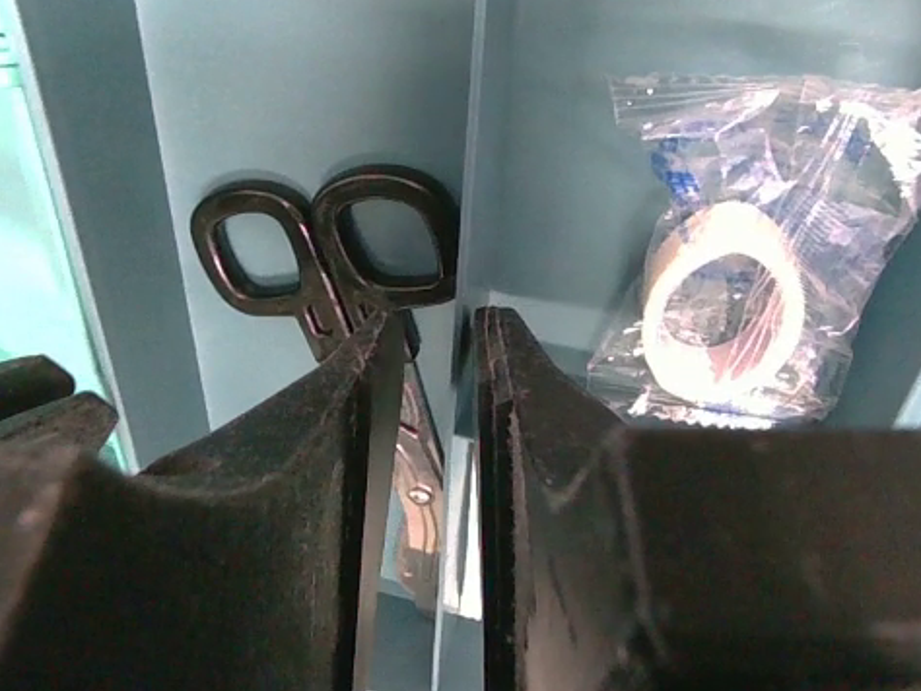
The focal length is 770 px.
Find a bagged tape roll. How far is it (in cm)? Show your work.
Position in the image: (731, 228)
Edges: (644, 300), (803, 300)
Span in the image = 803 - 644 = 159 px
True span ~ 2.7 cm
Depth = focal length * true span / span in the image = 770 * 2.7 / 159 = 13.1 cm
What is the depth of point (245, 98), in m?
0.15
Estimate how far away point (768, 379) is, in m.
0.14
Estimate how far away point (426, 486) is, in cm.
19.1
